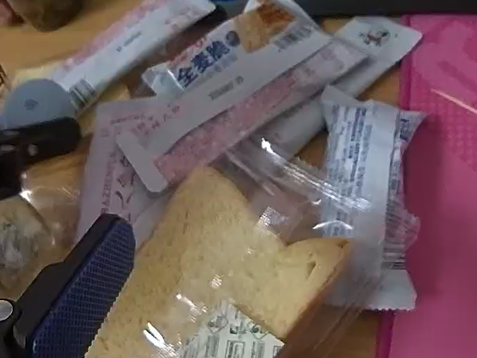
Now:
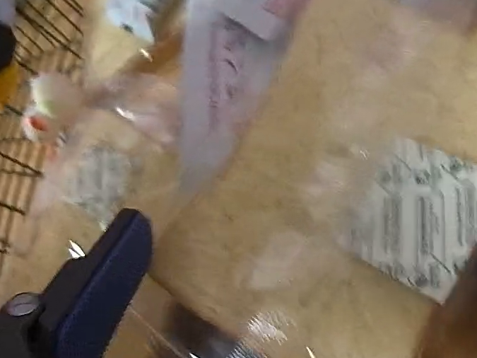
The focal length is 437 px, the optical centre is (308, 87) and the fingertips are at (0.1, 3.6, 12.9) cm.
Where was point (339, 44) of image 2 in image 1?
[199, 224]
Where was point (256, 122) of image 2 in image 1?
[134, 262]
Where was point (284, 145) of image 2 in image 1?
[150, 284]
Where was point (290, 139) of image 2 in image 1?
[154, 281]
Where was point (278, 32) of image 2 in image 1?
[160, 188]
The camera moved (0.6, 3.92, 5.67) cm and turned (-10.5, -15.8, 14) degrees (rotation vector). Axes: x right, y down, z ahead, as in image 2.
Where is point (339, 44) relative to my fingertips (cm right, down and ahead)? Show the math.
In image 1: (199, 224)
Lens distortion: too large to triangulate
Depth ≈ 12.3 cm
Right of the camera = (x - centre x) · depth / focal length = (339 - 308) · 12.3 / 437 = 0.9 cm
Down from the camera = (y - centre y) · depth / focal length = (44 - 87) · 12.3 / 437 = -1.2 cm
From the fingertips = (right, down, depth) - fingertips = (0.9, -1.2, 12.3) - (0.1, 3.6, 12.9) = (0.8, -4.8, -0.6) cm
Is that point where the fingertips would close? no
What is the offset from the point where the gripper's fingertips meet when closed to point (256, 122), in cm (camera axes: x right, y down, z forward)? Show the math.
In image 1: (134, 262)
Lens distortion: too large to triangulate
Depth ≈ 12.5 cm
Right of the camera = (x - centre x) · depth / focal length = (256 - 308) · 12.5 / 437 = -1.5 cm
Down from the camera = (y - centre y) · depth / focal length = (122 - 87) · 12.5 / 437 = 1.0 cm
From the fingertips = (right, down, depth) - fingertips = (-1.5, 1.0, 12.5) - (0.1, 3.6, 12.9) = (-1.6, -2.6, -0.4) cm
Is that point where the fingertips would close? no
